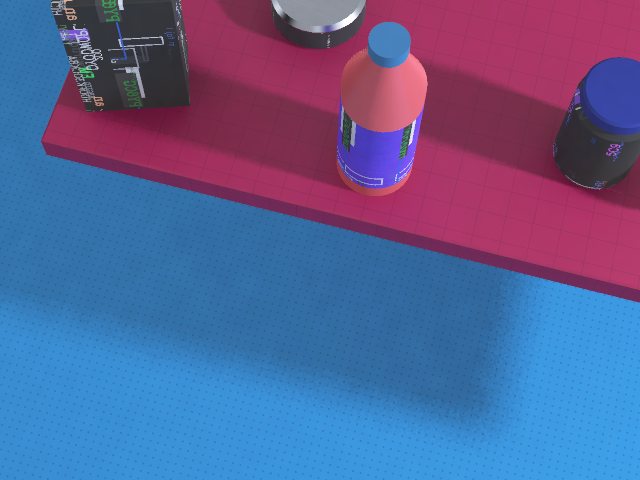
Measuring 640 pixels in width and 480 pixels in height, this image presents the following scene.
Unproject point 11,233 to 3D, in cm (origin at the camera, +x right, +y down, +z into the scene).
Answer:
(-44.1, -0.9, 169.1)

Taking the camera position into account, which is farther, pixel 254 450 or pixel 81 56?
pixel 254 450

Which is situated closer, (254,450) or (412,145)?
(412,145)

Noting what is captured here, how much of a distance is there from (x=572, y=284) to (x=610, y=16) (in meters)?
0.256

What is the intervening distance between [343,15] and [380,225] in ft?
0.619

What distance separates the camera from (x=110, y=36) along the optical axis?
3.020 feet

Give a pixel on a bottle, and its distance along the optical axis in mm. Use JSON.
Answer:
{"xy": [380, 112], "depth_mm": 872}

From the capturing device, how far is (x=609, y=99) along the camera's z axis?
91.1 cm

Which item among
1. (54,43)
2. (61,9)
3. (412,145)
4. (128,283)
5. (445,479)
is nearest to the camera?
(61,9)

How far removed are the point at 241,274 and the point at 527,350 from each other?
0.412m

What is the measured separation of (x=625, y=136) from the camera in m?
0.917

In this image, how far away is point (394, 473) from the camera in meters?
1.565

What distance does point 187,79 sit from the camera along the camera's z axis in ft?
3.336

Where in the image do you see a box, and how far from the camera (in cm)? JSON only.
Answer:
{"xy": [126, 52], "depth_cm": 94.3}

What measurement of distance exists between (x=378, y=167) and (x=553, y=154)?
0.540 feet

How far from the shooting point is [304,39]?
103.8cm

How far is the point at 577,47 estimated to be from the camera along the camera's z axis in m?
1.059

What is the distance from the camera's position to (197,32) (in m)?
1.060

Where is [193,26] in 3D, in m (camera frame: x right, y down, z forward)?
(-0.113, -0.192, 1.062)
